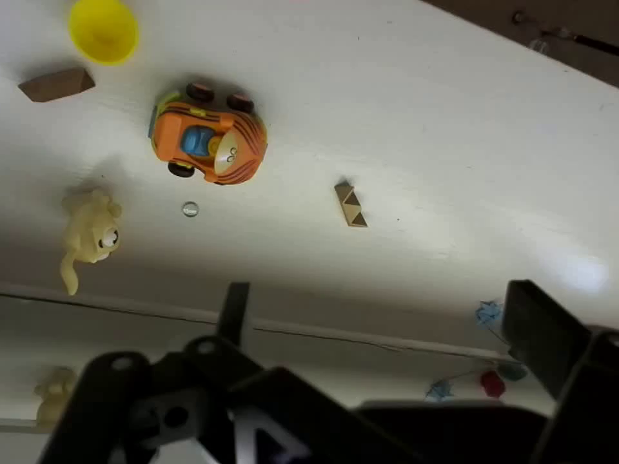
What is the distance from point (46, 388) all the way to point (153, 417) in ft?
2.118

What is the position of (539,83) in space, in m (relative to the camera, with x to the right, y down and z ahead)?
(0.307, -0.199, 0.646)

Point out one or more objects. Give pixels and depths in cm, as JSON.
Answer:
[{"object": "yellow cup", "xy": [103, 31], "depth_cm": 47.0}, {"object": "rabbit", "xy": [93, 226], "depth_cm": 47.0}, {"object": "orange toy car", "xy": [209, 139], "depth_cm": 52.4}]

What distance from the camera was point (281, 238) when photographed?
66.7 centimetres

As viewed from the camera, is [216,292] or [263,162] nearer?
[263,162]

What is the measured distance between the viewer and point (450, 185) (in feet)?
2.271

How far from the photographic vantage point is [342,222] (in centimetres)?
68.0

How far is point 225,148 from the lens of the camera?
20.79 inches

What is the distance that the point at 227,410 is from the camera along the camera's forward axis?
97mm

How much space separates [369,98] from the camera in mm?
598

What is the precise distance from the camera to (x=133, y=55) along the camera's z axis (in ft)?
1.615

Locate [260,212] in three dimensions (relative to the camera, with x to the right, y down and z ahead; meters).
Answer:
(-0.067, -0.026, 0.635)

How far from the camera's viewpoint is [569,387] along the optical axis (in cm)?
9.4

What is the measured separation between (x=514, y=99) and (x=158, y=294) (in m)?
0.550

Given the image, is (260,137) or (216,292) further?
(216,292)

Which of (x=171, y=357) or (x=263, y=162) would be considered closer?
(x=171, y=357)

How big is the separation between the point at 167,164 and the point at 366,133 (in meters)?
0.255

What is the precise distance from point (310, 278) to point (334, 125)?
9.33 inches
